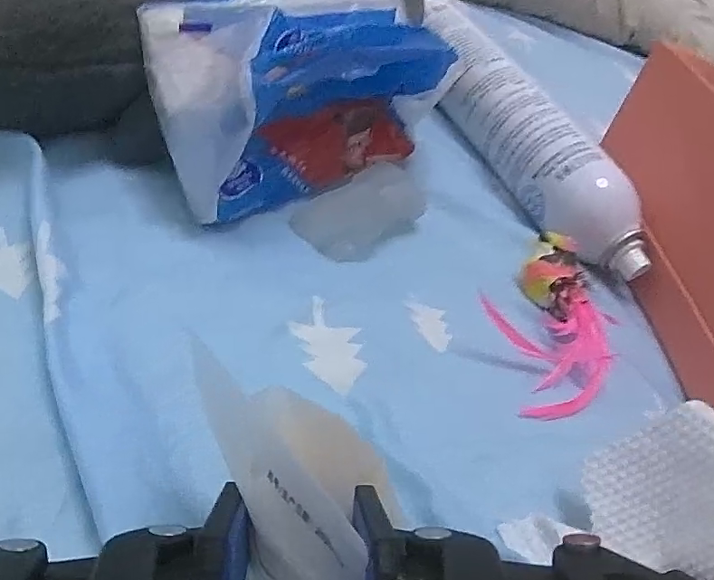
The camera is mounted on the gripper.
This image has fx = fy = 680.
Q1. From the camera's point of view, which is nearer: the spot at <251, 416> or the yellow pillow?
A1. not visible

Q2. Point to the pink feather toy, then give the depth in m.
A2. <561, 337>, 0.312 m

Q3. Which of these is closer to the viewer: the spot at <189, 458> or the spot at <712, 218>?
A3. spot at <189, 458>

